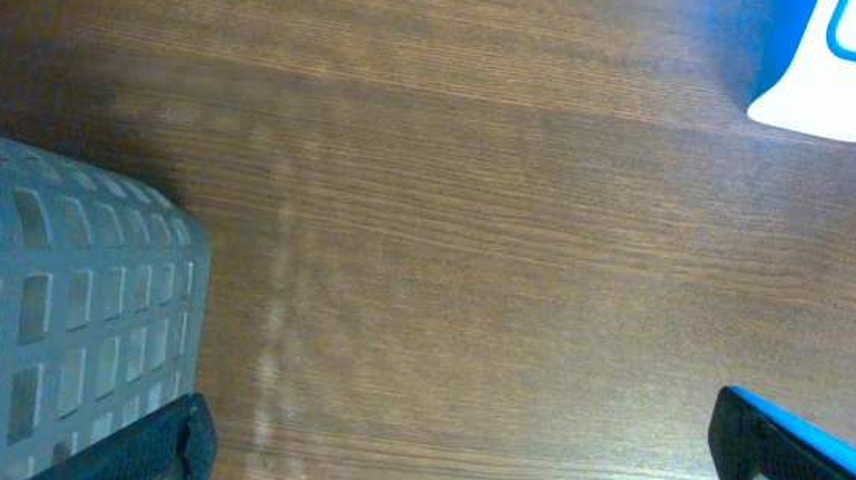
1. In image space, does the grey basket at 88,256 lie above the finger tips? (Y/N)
Y.
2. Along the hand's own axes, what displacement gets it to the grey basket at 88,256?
Left by 0.157 m; down by 0.025 m; forward by 0.112 m.
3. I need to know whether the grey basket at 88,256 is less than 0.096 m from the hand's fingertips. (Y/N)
N.
